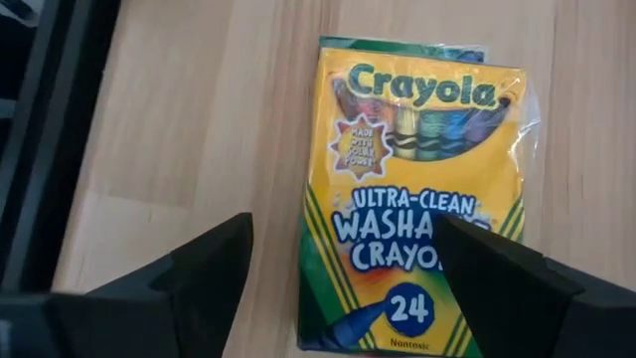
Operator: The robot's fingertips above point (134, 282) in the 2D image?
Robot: yes
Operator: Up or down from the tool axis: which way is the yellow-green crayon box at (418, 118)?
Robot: up
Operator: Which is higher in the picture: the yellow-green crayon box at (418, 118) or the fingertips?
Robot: the yellow-green crayon box at (418, 118)
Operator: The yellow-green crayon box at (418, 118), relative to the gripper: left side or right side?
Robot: right
